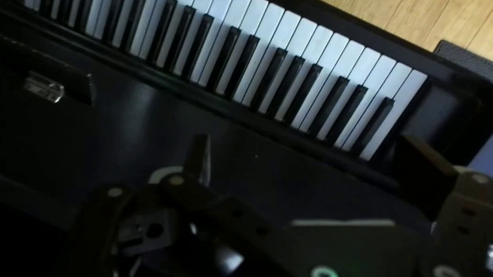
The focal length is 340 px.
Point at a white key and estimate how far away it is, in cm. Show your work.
Position in the image: (416, 78)
Edge pixels: (362, 158), (420, 72)
Size in pixels = √((420 − 362)² + (158 − 72)²) = 104 px
Actual size ≈ 14.3 cm
Depth = focal length × actual size / size in pixels = 340 × 14.3 / 104 = 46.8 cm
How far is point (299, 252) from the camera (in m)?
0.075
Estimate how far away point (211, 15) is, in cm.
46.4
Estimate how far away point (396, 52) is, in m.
0.467
